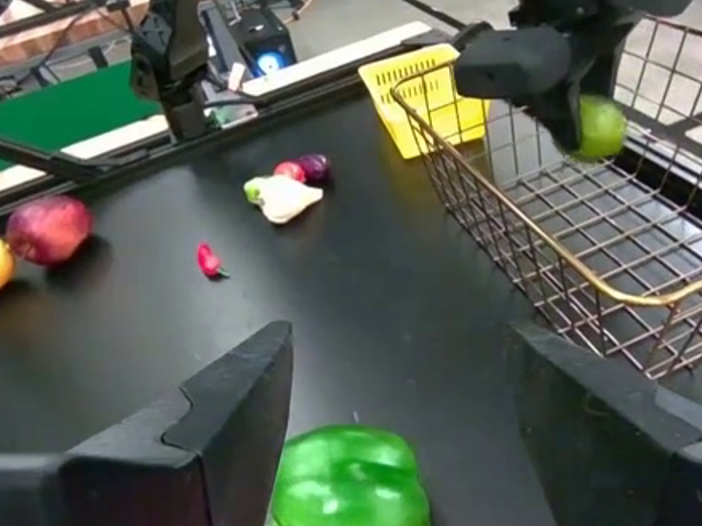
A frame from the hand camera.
Out of the spot at pixel (x=39, y=523) and the spot at pixel (x=58, y=247), closest to the camera is the spot at pixel (x=39, y=523).
Of the spot at pixel (x=170, y=107) and the spot at pixel (x=590, y=483), the more remote from the camera is the spot at pixel (x=170, y=107).
Relative to the camera, the spot at pixel (x=285, y=109) sits at a depth of 27.3 in.
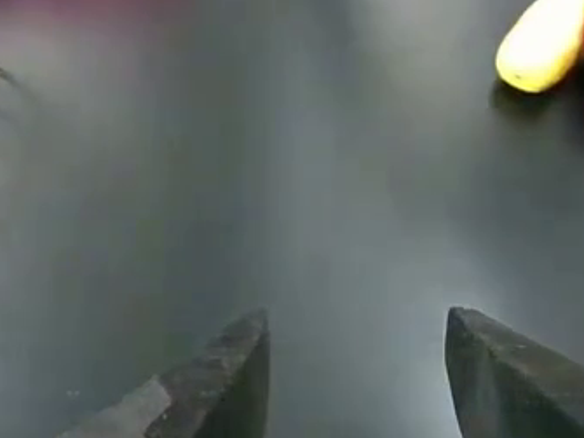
Out of the spot at pixel (x=241, y=65) and the spot at pixel (x=522, y=152), closest to the camera is the spot at pixel (x=522, y=152).
Of the spot at pixel (x=361, y=147) and the spot at pixel (x=115, y=65), the more remote from the camera is the spot at pixel (x=115, y=65).
Relative to the camera, the spot at pixel (x=33, y=433) sits at a depth of 12.1 in.
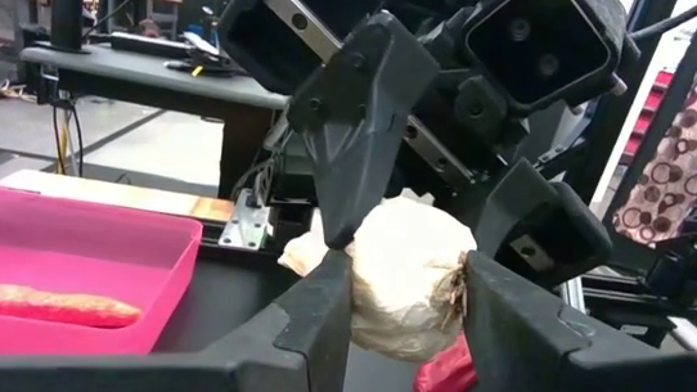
Out of the spot at pixel (x=211, y=135) and the spot at pixel (x=337, y=365), closest to the camera is the spot at pixel (x=337, y=365).
Of the spot at pixel (x=31, y=122) and the spot at pixel (x=495, y=184), the more remote from the camera is the spot at pixel (x=31, y=122).
Relative to the camera, the spot at pixel (x=40, y=249) sits at a depth of 18.3 in.
